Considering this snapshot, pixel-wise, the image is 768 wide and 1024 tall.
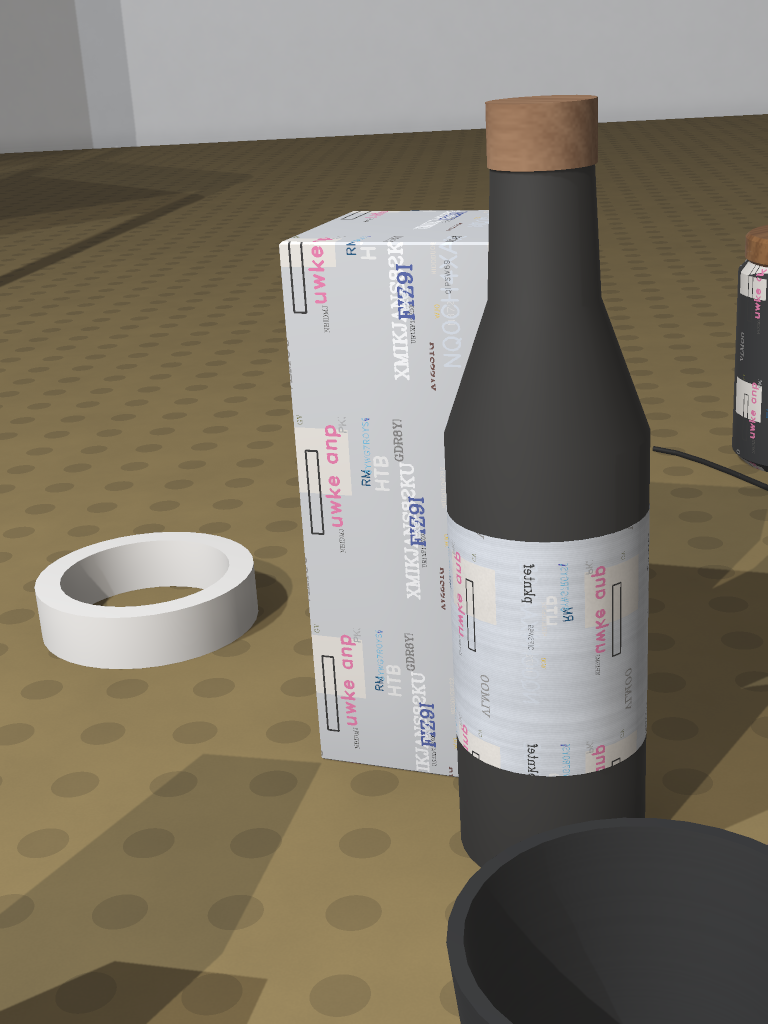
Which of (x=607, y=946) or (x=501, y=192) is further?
(x=501, y=192)

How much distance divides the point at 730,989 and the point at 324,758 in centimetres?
24.4

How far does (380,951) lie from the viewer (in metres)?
0.390

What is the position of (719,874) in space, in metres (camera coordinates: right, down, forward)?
(0.065, 0.071, 0.262)

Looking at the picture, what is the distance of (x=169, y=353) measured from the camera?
110.9 centimetres

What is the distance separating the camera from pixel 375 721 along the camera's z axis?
0.478m

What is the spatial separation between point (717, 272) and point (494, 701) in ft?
3.239

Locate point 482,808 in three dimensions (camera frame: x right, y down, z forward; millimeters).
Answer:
(31, 92, 416)

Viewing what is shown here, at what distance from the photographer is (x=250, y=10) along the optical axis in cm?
288.3

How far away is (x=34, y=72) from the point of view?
2966 mm

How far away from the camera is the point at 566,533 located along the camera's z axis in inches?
14.63

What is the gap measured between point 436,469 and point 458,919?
0.213 m

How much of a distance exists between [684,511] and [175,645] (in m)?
0.287

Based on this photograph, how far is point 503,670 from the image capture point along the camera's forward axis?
1.285ft

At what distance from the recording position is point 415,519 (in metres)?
0.444

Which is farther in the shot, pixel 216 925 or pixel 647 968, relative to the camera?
pixel 216 925

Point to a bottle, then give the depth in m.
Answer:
(546, 505), 0.369 m
